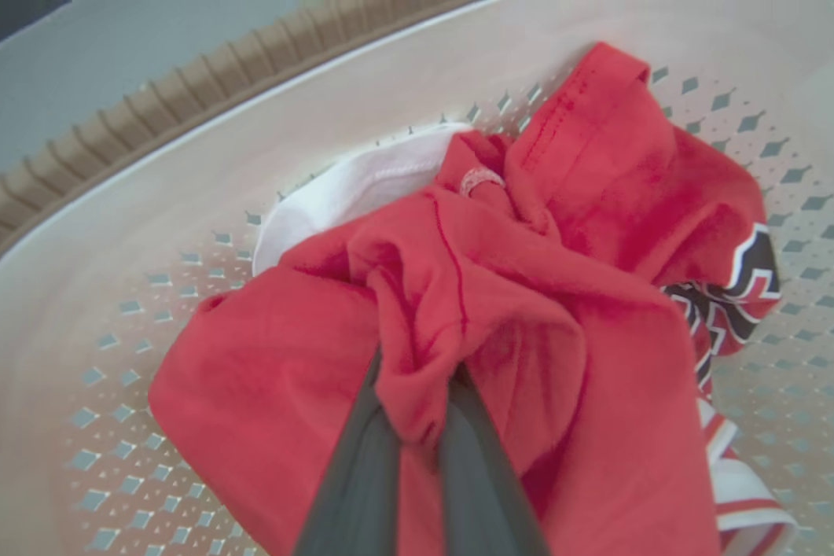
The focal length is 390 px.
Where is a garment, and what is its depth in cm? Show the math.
Location: (377, 175)
Edge pixels: (258, 239), (469, 127)
Size in the image = √((469 - 258)² + (239 - 127)²) = 239 px
Actual size ≈ 8.3 cm
Depth = focal length × actual size / size in the image = 390 × 8.3 / 239 = 13.5 cm
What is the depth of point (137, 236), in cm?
10.5
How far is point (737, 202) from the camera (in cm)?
12.9
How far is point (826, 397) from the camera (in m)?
0.143
